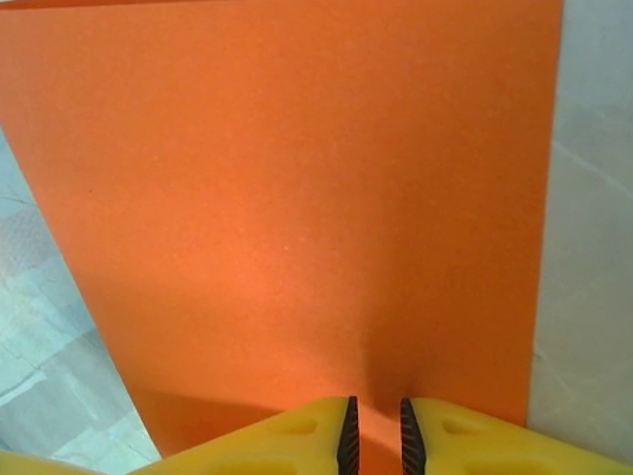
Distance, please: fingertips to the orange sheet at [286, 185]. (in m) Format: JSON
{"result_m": 0.044}
